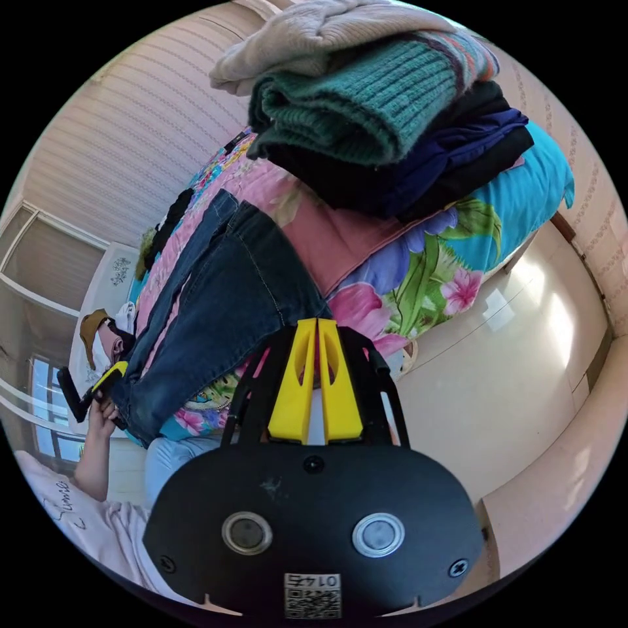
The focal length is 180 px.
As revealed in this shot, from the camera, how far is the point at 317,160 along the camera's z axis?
13.4cm

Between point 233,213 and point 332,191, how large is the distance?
10.82 inches

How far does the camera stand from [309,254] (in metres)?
0.22

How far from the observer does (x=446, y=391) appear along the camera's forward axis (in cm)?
55.0

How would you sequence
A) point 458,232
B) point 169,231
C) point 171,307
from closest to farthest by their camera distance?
point 458,232 < point 171,307 < point 169,231

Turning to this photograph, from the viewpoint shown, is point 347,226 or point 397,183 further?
point 347,226

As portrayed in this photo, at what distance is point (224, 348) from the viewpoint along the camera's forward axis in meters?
0.26

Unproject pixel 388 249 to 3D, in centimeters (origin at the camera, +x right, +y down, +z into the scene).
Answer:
(8.0, -7.5, 17.7)

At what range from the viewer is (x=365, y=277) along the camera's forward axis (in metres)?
0.19

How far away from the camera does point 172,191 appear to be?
1.27m

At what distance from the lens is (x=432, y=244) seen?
0.542 feet

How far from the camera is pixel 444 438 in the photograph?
0.50 meters

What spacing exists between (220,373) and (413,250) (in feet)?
1.04

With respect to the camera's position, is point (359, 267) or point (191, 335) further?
point (191, 335)

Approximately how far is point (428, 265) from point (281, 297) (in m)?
0.18

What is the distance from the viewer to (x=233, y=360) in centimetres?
25.5

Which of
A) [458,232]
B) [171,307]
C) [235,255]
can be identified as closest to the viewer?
[458,232]

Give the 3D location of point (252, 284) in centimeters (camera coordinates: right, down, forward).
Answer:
(-8.7, -5.1, 25.2)

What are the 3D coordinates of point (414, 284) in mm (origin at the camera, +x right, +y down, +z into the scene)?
(113, -40, 186)

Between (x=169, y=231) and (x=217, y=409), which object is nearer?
(x=217, y=409)

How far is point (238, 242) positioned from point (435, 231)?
297 millimetres

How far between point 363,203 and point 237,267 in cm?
21.5

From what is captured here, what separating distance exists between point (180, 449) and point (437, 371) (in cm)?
101.3
